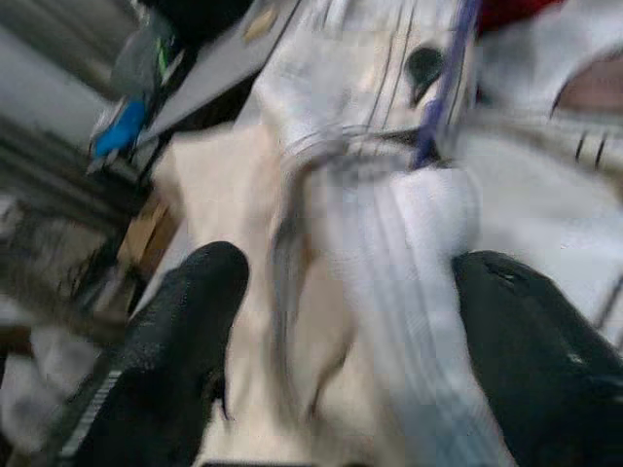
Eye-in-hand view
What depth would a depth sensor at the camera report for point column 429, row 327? 8.6 cm
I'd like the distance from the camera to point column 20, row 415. 92.9 cm
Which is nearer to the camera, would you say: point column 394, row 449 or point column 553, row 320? Point column 553, row 320
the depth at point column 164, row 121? 100.2 cm
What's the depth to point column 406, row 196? 10.2 cm
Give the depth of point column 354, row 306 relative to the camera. 8.8 cm
